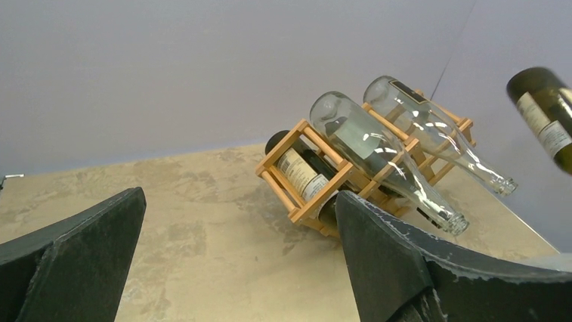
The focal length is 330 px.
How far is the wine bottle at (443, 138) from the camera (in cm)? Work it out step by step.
Real size ≈ 30.1 cm
Edge pixels: (372, 81), (510, 193)
Size in the image = √((510 - 372)² + (193 - 81)²) = 178 px
Depth = focal length × real size / size in the image = 330 × 30.1 / 178 = 55.8 cm
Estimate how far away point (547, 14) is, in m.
0.696
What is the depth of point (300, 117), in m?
0.895
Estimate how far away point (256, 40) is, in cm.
72.0
